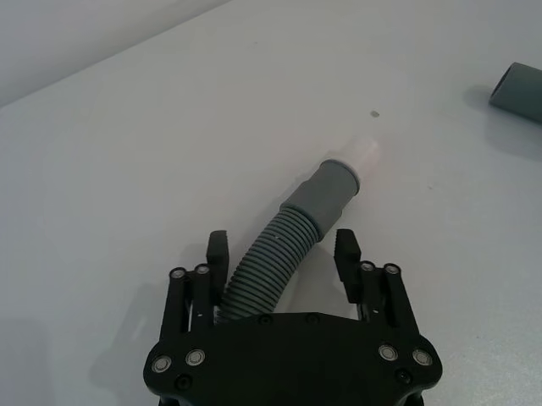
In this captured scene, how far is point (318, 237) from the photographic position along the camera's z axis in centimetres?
16.9

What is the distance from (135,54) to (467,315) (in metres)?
0.287

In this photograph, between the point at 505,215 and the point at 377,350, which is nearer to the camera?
the point at 377,350

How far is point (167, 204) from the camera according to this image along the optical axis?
0.647ft

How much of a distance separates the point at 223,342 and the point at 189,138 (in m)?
0.148

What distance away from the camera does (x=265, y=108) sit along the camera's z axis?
231 mm

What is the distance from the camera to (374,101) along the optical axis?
0.237m

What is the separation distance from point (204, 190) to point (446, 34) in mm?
271

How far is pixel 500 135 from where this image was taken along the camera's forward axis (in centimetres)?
23.7

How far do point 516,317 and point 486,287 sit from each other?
0.019 meters

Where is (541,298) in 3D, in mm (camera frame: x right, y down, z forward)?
(141, 49, 172)

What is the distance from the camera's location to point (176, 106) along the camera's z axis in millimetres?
234

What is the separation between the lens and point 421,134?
0.223m

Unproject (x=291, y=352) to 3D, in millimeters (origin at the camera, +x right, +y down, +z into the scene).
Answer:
(7, 46, 103)

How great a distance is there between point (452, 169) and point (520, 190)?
0.158ft

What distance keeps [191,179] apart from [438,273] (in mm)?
147

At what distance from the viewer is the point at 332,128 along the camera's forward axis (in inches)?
8.83

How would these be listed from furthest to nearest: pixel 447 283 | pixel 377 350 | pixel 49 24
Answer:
1. pixel 49 24
2. pixel 447 283
3. pixel 377 350

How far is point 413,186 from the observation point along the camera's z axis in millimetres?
197

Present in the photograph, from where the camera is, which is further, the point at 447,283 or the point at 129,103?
the point at 129,103

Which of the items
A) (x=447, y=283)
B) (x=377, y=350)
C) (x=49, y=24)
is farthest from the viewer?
(x=49, y=24)

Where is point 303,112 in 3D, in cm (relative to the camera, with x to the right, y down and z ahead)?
(2.3, -6.4, 23.1)

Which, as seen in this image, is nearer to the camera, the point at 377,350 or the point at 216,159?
the point at 377,350
